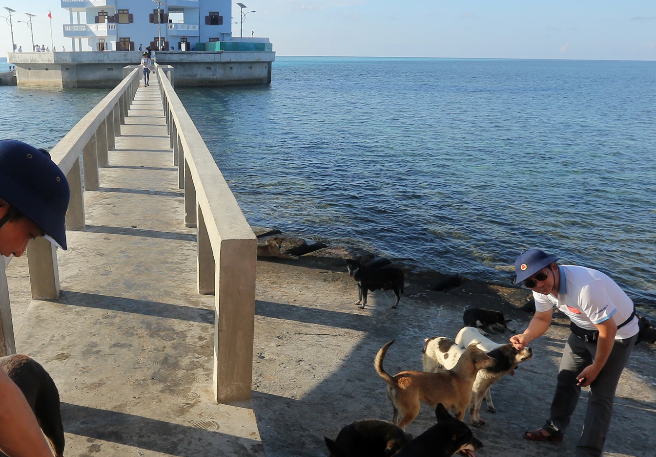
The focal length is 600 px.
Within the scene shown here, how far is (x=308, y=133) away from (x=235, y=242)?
108ft

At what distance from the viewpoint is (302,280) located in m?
8.71

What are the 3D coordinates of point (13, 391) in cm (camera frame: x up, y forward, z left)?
(-44, 159, 86)

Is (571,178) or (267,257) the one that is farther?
(571,178)

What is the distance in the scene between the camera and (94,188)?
918cm

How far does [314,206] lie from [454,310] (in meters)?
10.2

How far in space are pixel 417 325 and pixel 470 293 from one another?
2.53m

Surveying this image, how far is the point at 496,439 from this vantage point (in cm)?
479

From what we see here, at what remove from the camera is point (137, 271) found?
241 inches

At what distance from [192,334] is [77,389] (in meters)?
1.15

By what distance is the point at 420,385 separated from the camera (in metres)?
4.66

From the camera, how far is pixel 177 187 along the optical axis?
383 inches

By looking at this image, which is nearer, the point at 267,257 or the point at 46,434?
the point at 46,434

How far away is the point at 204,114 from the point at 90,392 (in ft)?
135

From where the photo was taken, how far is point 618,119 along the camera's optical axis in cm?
5070

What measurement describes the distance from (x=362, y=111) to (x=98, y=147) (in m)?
43.0

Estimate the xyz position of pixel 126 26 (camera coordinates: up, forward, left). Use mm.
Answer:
(25109, 75307, 25112)

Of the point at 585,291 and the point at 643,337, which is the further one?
the point at 643,337

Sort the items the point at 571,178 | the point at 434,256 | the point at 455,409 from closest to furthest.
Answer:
the point at 455,409, the point at 434,256, the point at 571,178

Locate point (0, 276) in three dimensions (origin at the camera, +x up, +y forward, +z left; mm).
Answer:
(-306, 3755, 2100)

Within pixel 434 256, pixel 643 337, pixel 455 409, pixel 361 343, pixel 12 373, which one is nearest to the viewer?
pixel 12 373

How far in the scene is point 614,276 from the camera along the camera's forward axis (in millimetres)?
12989

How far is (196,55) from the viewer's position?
64806 millimetres
